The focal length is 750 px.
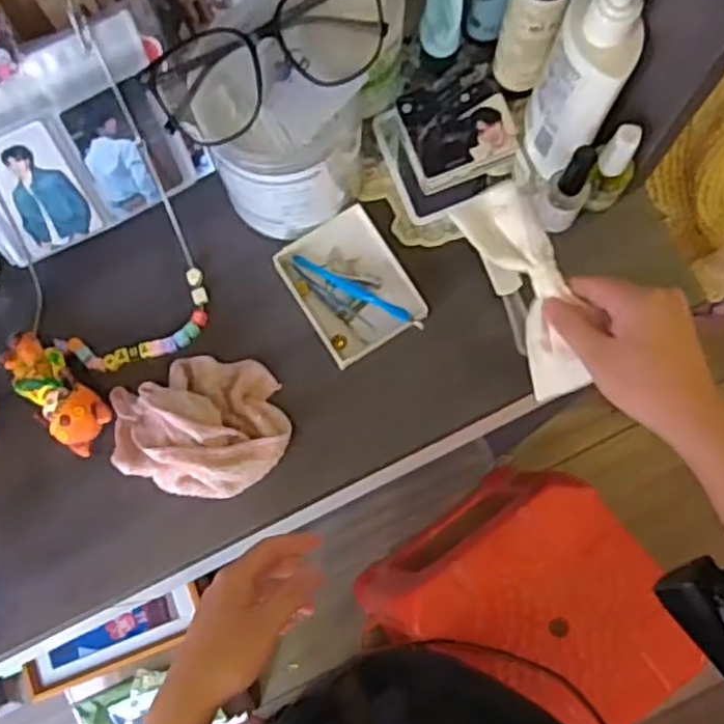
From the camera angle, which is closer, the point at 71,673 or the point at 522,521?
the point at 522,521

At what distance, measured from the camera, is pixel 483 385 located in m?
0.552

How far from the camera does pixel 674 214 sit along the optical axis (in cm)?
94.9

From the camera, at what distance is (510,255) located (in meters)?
0.501

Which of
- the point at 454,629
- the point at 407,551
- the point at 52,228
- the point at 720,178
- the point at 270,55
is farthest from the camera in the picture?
the point at 407,551

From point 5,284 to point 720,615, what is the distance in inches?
20.31

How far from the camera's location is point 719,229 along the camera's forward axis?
3.066 feet

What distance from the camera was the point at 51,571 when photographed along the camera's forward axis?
0.517 metres

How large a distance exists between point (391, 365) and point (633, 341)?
174 millimetres

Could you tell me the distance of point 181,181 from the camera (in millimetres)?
551

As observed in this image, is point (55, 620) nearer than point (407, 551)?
Yes

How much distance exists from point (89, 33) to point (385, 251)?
22.3 centimetres

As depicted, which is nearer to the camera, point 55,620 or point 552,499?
point 55,620

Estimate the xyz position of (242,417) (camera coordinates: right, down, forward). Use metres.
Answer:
(-0.085, 0.041, 0.526)

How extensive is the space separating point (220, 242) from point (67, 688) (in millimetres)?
753

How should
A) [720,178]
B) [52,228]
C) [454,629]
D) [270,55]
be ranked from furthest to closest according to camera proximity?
1. [720,178]
2. [454,629]
3. [52,228]
4. [270,55]

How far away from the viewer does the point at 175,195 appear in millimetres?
552

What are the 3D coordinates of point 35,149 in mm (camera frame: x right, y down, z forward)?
(-204, -128, 489)

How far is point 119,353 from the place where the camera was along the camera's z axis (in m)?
0.543

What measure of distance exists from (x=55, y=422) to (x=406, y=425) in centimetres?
24.8

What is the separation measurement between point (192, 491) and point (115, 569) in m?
0.085

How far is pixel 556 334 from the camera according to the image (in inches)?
19.07

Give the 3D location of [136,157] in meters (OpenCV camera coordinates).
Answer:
(-0.150, -0.130, 0.522)
